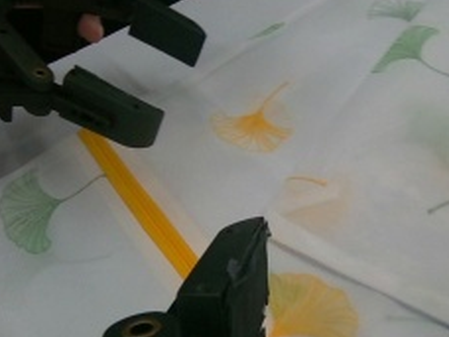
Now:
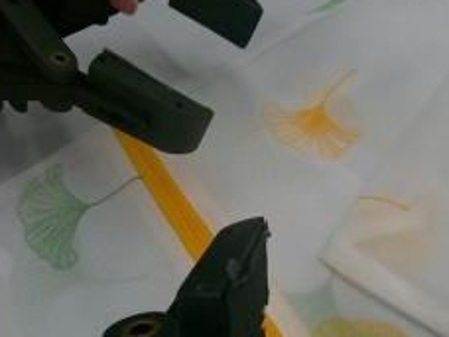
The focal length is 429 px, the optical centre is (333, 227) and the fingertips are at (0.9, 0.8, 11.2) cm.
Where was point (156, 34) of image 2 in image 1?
[121, 61]
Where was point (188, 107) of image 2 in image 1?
[143, 108]
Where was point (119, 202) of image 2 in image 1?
[86, 196]
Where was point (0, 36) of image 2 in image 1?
out of view
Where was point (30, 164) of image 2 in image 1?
[9, 172]
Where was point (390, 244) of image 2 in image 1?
[311, 212]
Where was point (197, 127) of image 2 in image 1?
[152, 124]
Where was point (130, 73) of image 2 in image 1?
[96, 83]
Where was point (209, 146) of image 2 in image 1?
[165, 148]
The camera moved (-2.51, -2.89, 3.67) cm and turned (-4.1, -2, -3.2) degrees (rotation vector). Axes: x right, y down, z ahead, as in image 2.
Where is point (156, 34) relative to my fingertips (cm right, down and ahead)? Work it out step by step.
Match in image 1: (121, 61)
Lens distortion: small
With the camera's turn undone = (121, 61) rotated by (4.1, 2, 3.2) degrees = (143, 16)
Shift in y = 16 - 34 = -18 px
Pixels from centre = 16 - 227 = -211 px
Depth = (focal length × move down - pixels from centre × move ahead) / shift = (429 × (-2.89) - (-211) × 3.67) / (-18) = (-1239.81 - (-774.37)) / (-18) = -465.44 / (-18) = 25.9 cm
Right of the camera ≈ -10.8 cm
Down from the camera ≈ -11.8 cm
Offset = (right, down, depth) - fingertips = (-10.8, -11.8, 25.9) - (0.9, 0.8, 11.2) = (-11.7, -12.6, 14.7) cm
If I closed now, would that point be between the fingertips? no
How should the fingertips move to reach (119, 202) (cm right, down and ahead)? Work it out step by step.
Match in image 1: (86, 196)
Lens distortion: small
With the camera's turn undone = (86, 196) rotated by (4.1, 2, 3.2) degrees = (106, 153)
Shift in y = 153 - 202 = -49 px
Pixels from centre = 153 - 227 = -74 px
Depth = (focal length × move down - pixels from centre × move ahead) / shift = (429 × (-2.89) - (-74) × 3.67) / (-49) = (-1239.81 - (-271.58)) / (-49) = -968.23 / (-49) = 19.8 cm
Right of the camera = (x - centre x) × depth / focal length = (119 - 333) × 19.8 / 429 = -9.9 cm
Down from the camera = (y - centre y) × depth / focal length = (202 - 227) × 19.8 / 429 = -1.2 cm
Offset = (right, down, depth) - fingertips = (-9.9, -1.2, 19.8) - (0.9, 0.8, 11.2) = (-10.8, -2.0, 8.6) cm
If I closed now, would that point be between the fingertips? no
